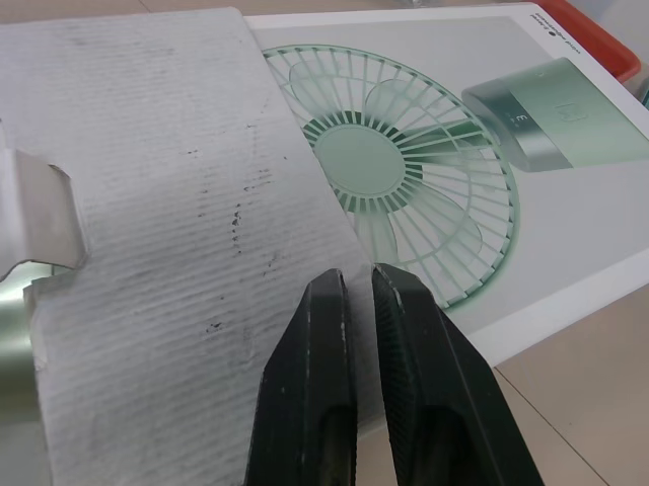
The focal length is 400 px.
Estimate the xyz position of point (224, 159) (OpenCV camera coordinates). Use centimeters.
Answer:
(-2.8, -2.5, 11.4)

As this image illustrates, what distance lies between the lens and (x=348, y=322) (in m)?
0.077

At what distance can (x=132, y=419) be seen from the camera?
3.15 inches

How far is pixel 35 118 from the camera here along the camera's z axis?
10.7 cm

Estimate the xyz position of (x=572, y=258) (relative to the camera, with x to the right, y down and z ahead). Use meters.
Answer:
(0.080, 0.004, 0.127)

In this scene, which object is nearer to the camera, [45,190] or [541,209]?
[45,190]

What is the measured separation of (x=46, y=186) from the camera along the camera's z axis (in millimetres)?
89

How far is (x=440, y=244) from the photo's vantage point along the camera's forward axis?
0.119 m

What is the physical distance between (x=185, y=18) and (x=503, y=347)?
15.0cm

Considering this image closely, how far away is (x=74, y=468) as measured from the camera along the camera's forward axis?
0.241 feet

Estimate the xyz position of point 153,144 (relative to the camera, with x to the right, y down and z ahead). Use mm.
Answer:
(-48, -29, 112)

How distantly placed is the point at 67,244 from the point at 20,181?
0.016 metres

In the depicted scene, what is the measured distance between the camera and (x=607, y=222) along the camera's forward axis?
0.136 metres

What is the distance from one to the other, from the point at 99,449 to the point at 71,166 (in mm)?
69

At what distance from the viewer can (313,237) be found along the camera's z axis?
0.108 meters

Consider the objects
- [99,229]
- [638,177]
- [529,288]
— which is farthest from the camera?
[638,177]

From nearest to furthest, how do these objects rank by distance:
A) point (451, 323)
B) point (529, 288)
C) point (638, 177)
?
1. point (451, 323)
2. point (529, 288)
3. point (638, 177)

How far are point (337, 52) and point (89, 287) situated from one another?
12.0 centimetres

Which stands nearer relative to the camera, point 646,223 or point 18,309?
point 18,309

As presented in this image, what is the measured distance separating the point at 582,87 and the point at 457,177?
3.65 inches

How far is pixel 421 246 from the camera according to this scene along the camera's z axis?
4.68 inches

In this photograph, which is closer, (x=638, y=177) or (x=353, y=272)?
(x=353, y=272)

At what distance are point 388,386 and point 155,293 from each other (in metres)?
0.057
